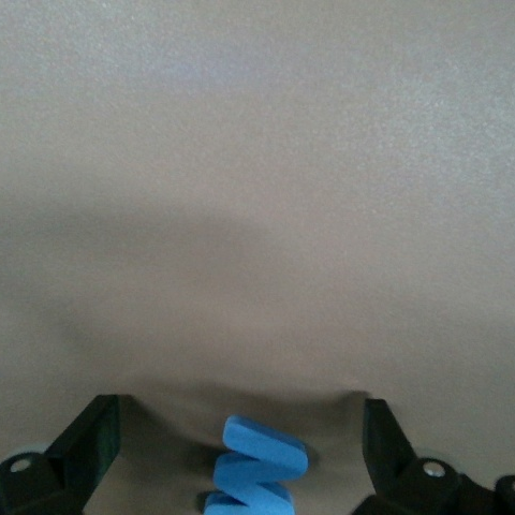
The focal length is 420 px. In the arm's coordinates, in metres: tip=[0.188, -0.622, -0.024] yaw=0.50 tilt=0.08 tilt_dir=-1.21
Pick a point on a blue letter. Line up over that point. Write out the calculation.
Blue letter: pixel (260, 462)
Going straight down, the gripper lands at: (242, 419)
Gap right in the picture: about 0.008 m
Gap up in the picture: about 0.002 m
Picture right, in the arm's axes = (cos(yaw), sin(yaw)) = (cos(0.50), sin(0.50)) = (0.878, 0.479)
Picture up, in the arm's axes = (-sin(yaw), cos(yaw)) = (-0.479, 0.878)
Move = gap right * picture right + gap up * picture up = 0.008 * (0.878, 0.479) + 0.002 * (-0.479, 0.878) = (0.006, 0.006) m
Target = tip + move = (0.188, -0.622) + (0.006, 0.006) = (0.194, -0.616) m
Length of the move = sqrt(0.006^2 + 0.006^2) = 0.008 m
Lined up before the move (within 0.02 m)? 0.008 < 0.02, so yes
